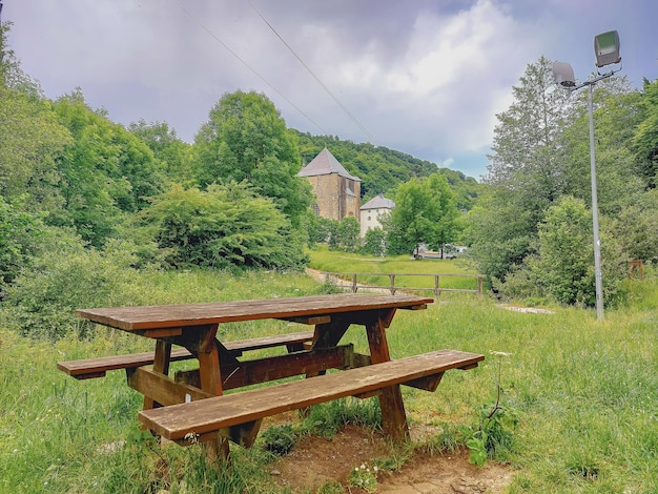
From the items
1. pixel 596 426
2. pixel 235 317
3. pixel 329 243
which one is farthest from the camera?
pixel 329 243

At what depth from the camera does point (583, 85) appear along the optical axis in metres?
7.33

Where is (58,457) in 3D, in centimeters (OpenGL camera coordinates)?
(-137, -107, -208)

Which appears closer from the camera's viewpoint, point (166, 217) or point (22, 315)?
point (22, 315)

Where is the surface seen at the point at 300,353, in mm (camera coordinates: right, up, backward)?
(-198, -732, -2816)

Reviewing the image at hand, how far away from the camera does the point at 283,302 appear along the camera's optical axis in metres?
2.91

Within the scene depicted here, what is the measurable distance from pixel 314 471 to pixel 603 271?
890cm

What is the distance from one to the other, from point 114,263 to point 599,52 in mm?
9323

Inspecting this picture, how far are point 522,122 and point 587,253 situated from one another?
7064 millimetres

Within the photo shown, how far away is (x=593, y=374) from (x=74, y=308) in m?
6.53

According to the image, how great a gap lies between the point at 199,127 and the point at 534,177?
14350 millimetres

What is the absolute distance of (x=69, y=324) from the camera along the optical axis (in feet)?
18.7

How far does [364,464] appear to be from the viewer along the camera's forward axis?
2238 millimetres

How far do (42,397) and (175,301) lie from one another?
4500 millimetres

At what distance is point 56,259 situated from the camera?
6.85 m

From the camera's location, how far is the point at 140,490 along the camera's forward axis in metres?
1.81

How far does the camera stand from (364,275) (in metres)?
24.4

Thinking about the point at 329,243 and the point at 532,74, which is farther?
the point at 329,243

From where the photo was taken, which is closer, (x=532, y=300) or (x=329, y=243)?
(x=532, y=300)

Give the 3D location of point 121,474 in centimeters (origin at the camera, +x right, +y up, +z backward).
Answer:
(-94, -103, -185)

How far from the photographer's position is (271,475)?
7.03 feet

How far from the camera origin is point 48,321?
5.69 m

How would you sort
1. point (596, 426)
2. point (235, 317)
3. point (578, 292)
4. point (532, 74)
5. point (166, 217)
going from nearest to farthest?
1. point (235, 317)
2. point (596, 426)
3. point (578, 292)
4. point (166, 217)
5. point (532, 74)
